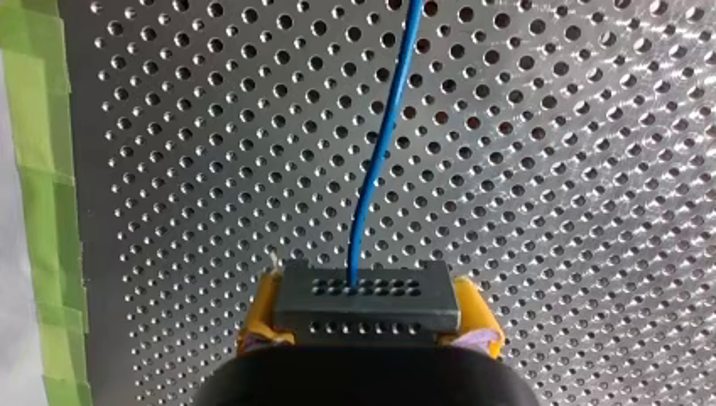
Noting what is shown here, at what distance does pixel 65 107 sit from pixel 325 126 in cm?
16.9

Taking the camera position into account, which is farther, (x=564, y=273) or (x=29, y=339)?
(x=29, y=339)

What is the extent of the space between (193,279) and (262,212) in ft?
0.288

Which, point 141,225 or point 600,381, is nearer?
point 141,225

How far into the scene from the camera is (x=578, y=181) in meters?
0.328

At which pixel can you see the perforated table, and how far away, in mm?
[549, 170], 326 mm

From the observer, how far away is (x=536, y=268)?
1.196 feet

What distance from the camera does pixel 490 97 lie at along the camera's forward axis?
30.5cm

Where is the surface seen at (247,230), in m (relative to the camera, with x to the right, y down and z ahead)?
(-0.082, 0.010, 0.368)

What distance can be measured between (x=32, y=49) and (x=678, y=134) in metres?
0.396

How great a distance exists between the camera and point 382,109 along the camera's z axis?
31.9 centimetres

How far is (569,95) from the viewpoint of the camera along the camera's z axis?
301mm

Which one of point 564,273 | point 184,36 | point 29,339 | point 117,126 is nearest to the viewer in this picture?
point 184,36

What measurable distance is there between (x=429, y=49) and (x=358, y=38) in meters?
0.042

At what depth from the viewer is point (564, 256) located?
0.358 metres

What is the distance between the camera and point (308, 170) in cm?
33.9

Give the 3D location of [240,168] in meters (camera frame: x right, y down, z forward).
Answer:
(-0.080, -0.033, 0.342)

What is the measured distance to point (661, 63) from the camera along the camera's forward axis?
28.8 cm
